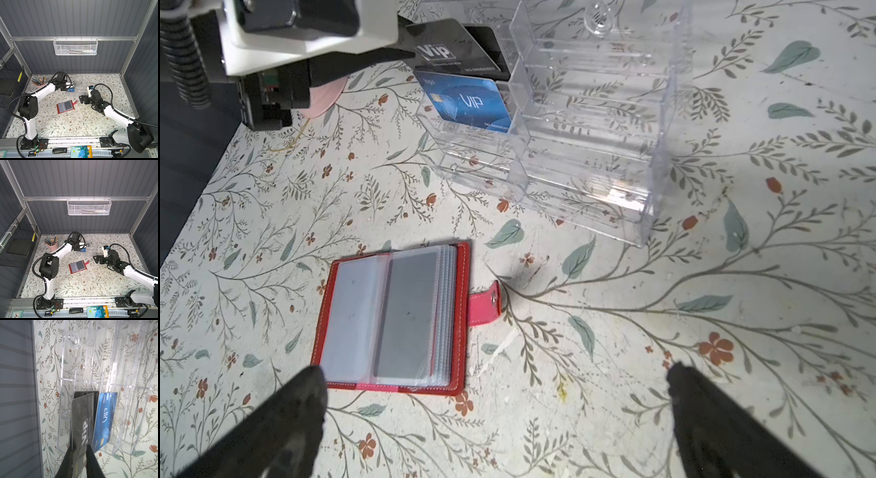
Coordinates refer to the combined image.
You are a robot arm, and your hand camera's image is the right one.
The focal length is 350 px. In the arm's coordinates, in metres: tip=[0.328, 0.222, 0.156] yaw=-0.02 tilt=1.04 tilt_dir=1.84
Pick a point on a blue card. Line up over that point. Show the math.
Blue card: at (470, 103)
Spot straight below the gripper: (609, 394)
Error right in the picture: about -0.069 m
Error up in the picture: about 0.184 m
Picture right, in the arm's axes = (cos(yaw), sin(yaw)) = (cos(-0.02), sin(-0.02)) = (1.000, -0.020)
Picture up, in the arm's axes = (-sin(yaw), cos(yaw)) = (0.020, 1.000)
Move = error right * picture right + error up * picture up = -0.069 * (1.000, -0.020) + 0.184 * (0.020, 1.000) = (-0.065, 0.185) m
Goal = tip + move = (0.328, 0.222) + (-0.065, 0.185) = (0.263, 0.407) m
Distance to move = sqrt((-0.065)^2 + 0.185^2) = 0.196 m
Lined up before the move (within 0.02 m)? 0.196 >= 0.02, so no
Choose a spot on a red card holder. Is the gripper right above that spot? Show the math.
Red card holder: at (459, 342)
Spot straight below the gripper: (609, 394)
Error right in the picture: about -0.103 m
Error up in the picture: about 0.031 m
Picture right, in the arm's axes = (cos(yaw), sin(yaw)) = (cos(-0.02), sin(-0.02)) = (1.000, -0.020)
Picture up, in the arm's axes = (-sin(yaw), cos(yaw)) = (0.020, 1.000)
Move = error right * picture right + error up * picture up = -0.103 * (1.000, -0.020) + 0.031 * (0.020, 1.000) = (-0.102, 0.033) m
Goal = tip + move = (0.328, 0.222) + (-0.102, 0.033) = (0.226, 0.255) m
Distance to move = sqrt((-0.102)^2 + 0.033^2) = 0.107 m
Lined up (within 0.02 m)? 0.107 >= 0.02, so no
